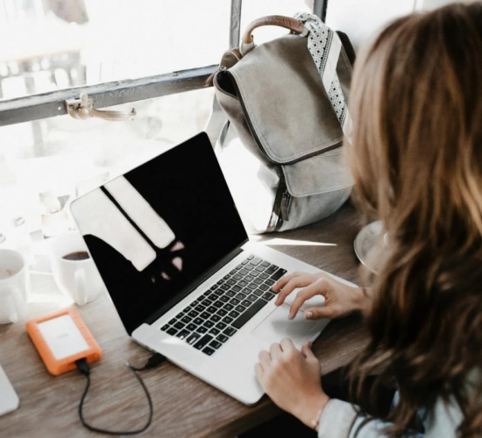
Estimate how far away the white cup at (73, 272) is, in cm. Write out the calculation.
Edge pixels: (58, 235), (89, 301)
Physical size ≈ 12.5 cm
Size in the image = sqrt((89 - 58)^2 + (301 - 235)^2) = 73 px
Focal length ≈ 560 px
Distance = focal length * physical size / size in the image = 560 * 12.5 / 73 = 95.9 cm
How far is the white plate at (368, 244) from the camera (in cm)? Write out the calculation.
Edge pixels: (379, 220), (368, 270)
Physical size ≈ 10.5 cm
Size in the image = sqrt((379 - 368)^2 + (270 - 220)^2) = 51 px
Distance = focal length * physical size / size in the image = 560 * 10.5 / 51 = 115.3 cm
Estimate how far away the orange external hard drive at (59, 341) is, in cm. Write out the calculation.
Edge pixels: (48, 315), (75, 369)
Physical size ≈ 9.3 cm
Size in the image = sqrt((75 - 48)^2 + (369 - 315)^2) = 60 px
Distance = focal length * physical size / size in the image = 560 * 9.3 / 60 = 86.8 cm
